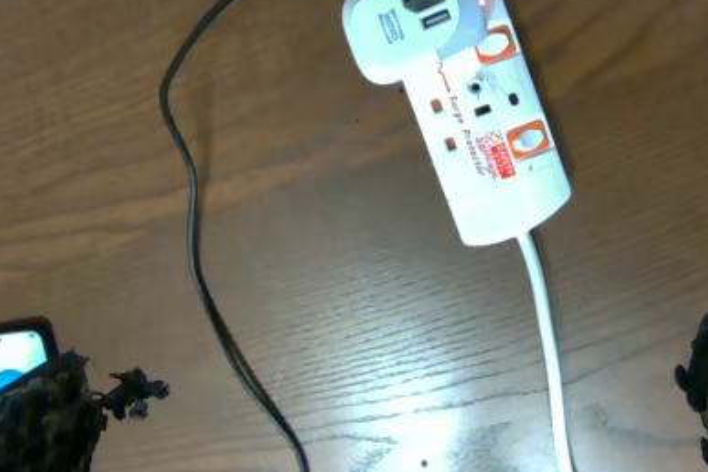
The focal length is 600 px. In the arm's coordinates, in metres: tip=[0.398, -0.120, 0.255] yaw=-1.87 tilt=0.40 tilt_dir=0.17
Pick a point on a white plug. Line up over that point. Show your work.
White plug: at (392, 33)
Spot straight below the gripper: (452, 197)
Offset right in the image ~ -0.028 m
Offset up in the image ~ 0.085 m
Image right, in the arm's axes = (cos(yaw), sin(yaw)) = (cos(-1.87), sin(-1.87)) = (-0.295, -0.956)
Image up, in the arm's axes = (-sin(yaw), cos(yaw)) = (0.956, -0.295)
Move = offset right * image right + offset up * image up = -0.028 * (-0.295, -0.956) + 0.085 * (0.956, -0.295) = (0.090, 0.002) m
Target = tip + move = (0.398, -0.120) + (0.090, 0.002) = (0.488, -0.118) m
Length of the move = sqrt(0.090**2 + 0.002**2) = 0.090 m
Lined up already (within 0.02 m)? 0.090 >= 0.02, so no
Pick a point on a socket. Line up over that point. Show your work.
Socket: at (463, 72)
Spot straight below the gripper: (452, 197)
Offset right in the image ~ 0.005 m
Offset up in the image ~ 0.069 m
Image right, in the arm's axes = (cos(yaw), sin(yaw)) = (cos(-1.87), sin(-1.87)) = (-0.295, -0.956)
Image up, in the arm's axes = (-sin(yaw), cos(yaw)) = (0.956, -0.295)
Move = offset right * image right + offset up * image up = 0.005 * (-0.295, -0.956) + 0.069 * (0.956, -0.295) = (0.064, -0.025) m
Target = tip + move = (0.398, -0.120) + (0.064, -0.025) = (0.462, -0.145) m
Length of the move = sqrt(0.064**2 + (-0.025)**2) = 0.069 m
Lined up already (within 0.02 m)? 0.069 >= 0.02, so no
